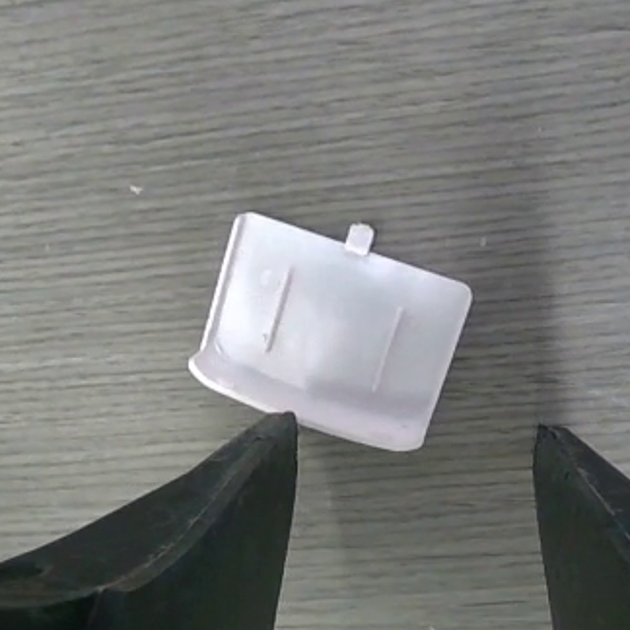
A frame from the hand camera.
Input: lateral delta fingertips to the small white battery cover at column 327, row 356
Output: left 1.7 centimetres
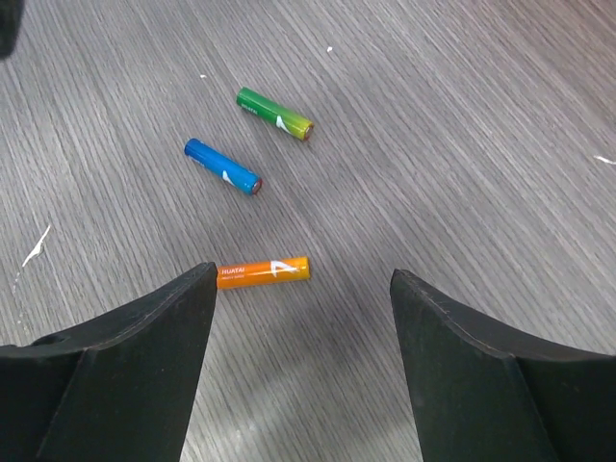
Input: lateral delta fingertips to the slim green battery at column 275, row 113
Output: left 1.5 centimetres
